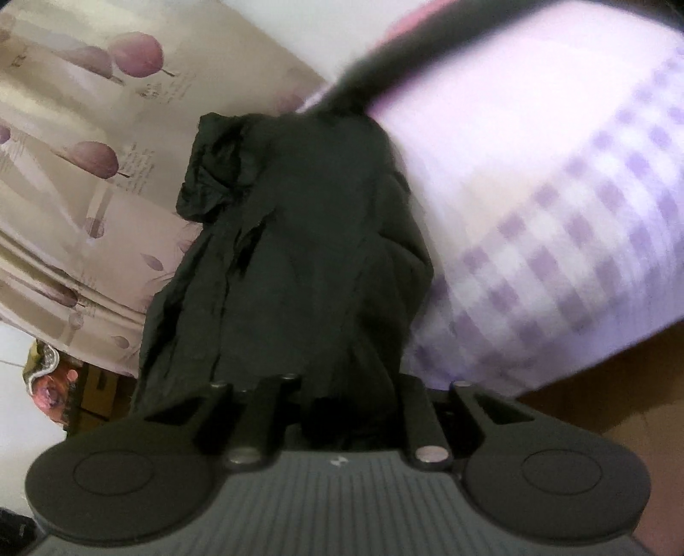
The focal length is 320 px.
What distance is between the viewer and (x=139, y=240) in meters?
0.799

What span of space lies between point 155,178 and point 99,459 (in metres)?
0.769

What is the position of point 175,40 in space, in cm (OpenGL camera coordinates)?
(-32.4, 48.1, -40.7)

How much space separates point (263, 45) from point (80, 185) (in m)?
0.611

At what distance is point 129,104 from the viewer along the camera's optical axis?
48.2 cm

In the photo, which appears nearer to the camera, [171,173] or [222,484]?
[222,484]

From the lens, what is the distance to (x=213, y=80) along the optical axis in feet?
1.633

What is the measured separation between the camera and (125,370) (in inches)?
43.63

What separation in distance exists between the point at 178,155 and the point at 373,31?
0.503 m

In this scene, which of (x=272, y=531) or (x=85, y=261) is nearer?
(x=272, y=531)

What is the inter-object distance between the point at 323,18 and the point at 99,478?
2.291 ft

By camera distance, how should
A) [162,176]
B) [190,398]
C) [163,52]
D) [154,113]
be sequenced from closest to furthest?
[190,398]
[163,52]
[154,113]
[162,176]

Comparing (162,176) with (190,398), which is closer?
(190,398)

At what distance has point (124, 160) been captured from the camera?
56.2cm

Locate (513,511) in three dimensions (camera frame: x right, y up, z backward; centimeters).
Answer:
(2.8, -3.6, -3.8)

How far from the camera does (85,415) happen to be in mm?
906

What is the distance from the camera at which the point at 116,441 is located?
5.1 centimetres

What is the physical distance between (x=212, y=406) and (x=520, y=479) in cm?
7.2

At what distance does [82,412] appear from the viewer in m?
0.902

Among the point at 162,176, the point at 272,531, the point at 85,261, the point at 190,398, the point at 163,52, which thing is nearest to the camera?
the point at 272,531

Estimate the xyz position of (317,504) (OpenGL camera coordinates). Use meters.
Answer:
(-0.004, -0.035, -0.044)

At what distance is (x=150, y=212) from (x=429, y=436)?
907mm

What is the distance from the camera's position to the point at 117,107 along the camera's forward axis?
0.476 m
